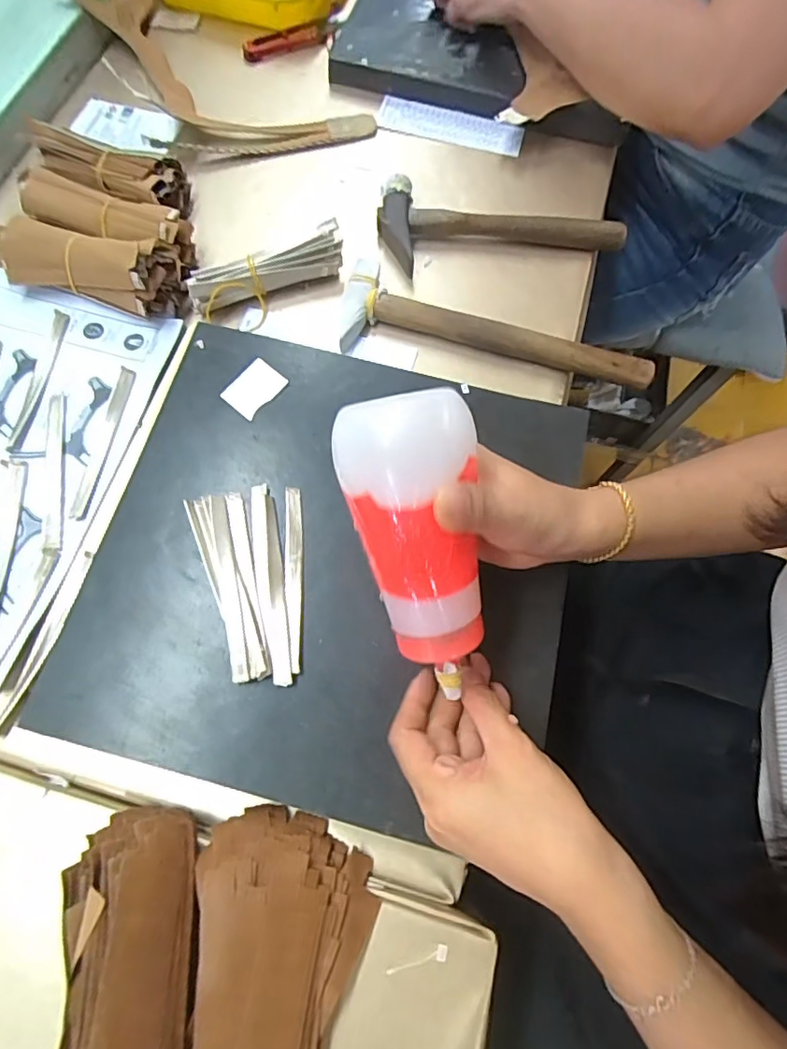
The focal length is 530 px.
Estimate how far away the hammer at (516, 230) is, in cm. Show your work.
Edge pixels: (381, 195), (620, 248)
Actual span across the view ≈ 21.1 cm
Span in pixels = √((620 − 381)² + (248 − 195)²) = 245 px
Distance from the camera = focal length × actual span ÷ span in pixels = 530 × 21.1 ÷ 245 = 45.6 cm
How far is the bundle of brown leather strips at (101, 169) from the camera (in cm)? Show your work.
Edge pixels: (32, 141), (190, 191)
Actual span across the view ≈ 14.1 cm
Span in pixels = √((190 − 32)² + (191 − 141)²) = 166 px
Distance from the camera = focal length × actual span ÷ span in pixels = 530 × 14.1 ÷ 166 = 45.0 cm
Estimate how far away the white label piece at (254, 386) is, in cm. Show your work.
Edge pixels: (274, 369), (234, 409)
Actual span across the view ≈ 4.2 cm
Span in pixels = √((274 − 234)² + (409 − 369)²) = 57 px
Distance from the camera = focal length × actual span ÷ span in pixels = 530 × 4.2 ÷ 57 = 39.1 cm
